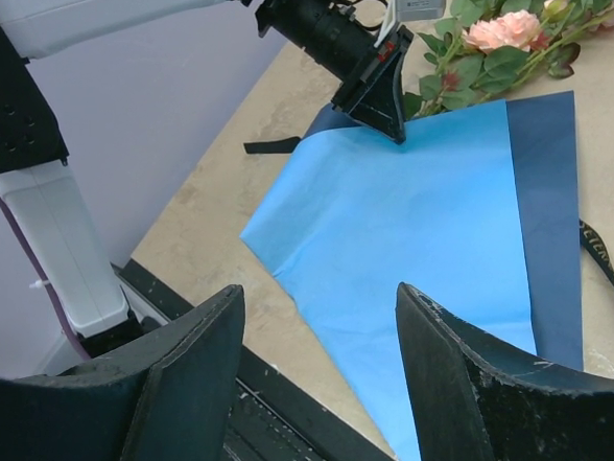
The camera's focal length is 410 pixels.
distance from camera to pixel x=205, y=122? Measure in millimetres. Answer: 812
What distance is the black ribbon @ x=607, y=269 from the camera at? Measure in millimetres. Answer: 358
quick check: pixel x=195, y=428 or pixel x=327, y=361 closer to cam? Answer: pixel x=195, y=428
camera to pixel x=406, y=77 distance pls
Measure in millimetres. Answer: 626
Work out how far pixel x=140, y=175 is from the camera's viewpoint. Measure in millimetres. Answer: 754
